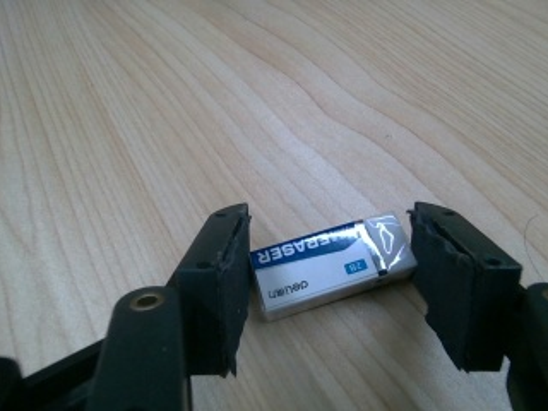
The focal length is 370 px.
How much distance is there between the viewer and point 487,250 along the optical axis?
0.065 m

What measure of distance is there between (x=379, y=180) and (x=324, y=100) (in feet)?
0.136

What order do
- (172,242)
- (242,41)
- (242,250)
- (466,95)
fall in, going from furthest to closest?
(242,41) > (466,95) > (172,242) > (242,250)

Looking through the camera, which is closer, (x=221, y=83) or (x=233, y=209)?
(x=233, y=209)

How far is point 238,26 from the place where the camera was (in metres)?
0.169

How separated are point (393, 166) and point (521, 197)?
0.043m

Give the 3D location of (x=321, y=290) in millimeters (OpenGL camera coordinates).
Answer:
(10, -19, -81)

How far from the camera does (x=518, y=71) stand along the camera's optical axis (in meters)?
0.146

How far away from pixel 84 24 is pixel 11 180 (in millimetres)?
86

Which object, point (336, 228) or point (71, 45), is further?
point (71, 45)

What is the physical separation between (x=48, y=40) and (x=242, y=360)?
0.162m

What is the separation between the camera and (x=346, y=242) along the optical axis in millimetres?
86

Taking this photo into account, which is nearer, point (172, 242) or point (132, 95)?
point (172, 242)

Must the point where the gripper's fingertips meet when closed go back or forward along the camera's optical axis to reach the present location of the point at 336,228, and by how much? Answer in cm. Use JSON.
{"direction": "back", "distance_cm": 2.3}

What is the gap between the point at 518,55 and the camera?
0.151 meters

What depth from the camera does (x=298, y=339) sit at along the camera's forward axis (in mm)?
100

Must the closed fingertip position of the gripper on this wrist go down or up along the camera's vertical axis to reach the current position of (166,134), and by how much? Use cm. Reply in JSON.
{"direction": "up", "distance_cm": 3.2}

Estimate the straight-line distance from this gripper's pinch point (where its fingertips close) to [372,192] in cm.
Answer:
2.2

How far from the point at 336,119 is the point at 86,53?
0.111 metres

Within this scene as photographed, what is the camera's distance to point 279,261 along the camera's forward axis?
0.085 meters

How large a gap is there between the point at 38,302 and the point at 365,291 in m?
0.093

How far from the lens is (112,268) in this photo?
114 millimetres

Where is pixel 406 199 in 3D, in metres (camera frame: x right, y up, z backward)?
(0.044, 0.002, -0.120)

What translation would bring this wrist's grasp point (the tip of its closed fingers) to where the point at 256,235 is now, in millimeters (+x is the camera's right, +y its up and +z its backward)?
(-22, -3, -5)

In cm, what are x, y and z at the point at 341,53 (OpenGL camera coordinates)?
(2.9, 6.5, -15.7)

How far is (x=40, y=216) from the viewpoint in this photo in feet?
0.409

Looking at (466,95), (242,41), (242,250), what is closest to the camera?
(242,250)
